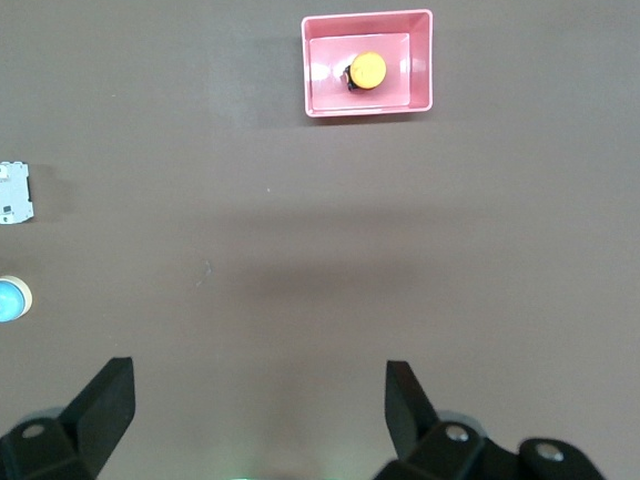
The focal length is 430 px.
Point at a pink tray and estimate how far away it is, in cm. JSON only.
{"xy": [398, 36], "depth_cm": 53.3}
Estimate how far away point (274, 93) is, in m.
0.554
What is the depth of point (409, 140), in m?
0.561
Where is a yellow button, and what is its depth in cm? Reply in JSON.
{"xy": [367, 70], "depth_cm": 46.8}
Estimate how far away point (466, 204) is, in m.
0.576
